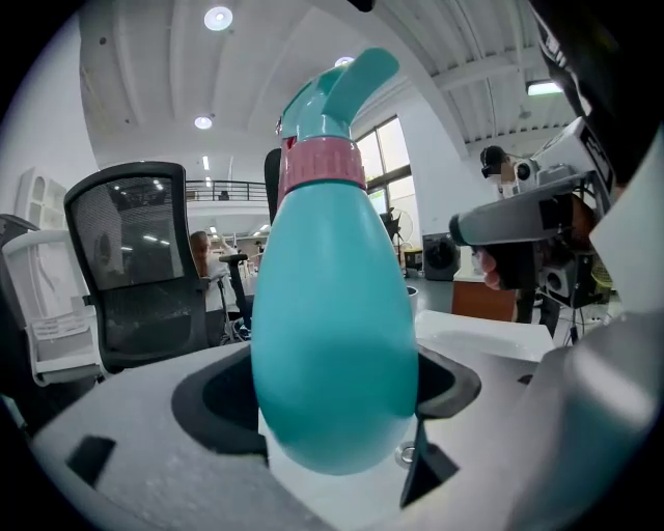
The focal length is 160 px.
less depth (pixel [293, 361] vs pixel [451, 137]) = Pixel [293, 361].
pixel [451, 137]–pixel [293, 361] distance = 3276 millimeters.
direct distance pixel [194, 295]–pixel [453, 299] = 1329 millimeters.
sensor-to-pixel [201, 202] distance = 3776 millimeters.
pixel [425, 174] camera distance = 2862 millimeters.
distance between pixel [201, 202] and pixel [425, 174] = 6075 millimeters.
